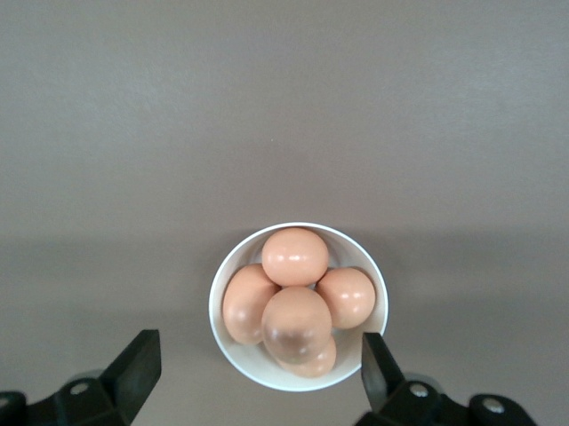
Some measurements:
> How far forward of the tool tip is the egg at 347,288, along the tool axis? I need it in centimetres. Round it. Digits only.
6
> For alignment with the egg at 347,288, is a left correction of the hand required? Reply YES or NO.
NO
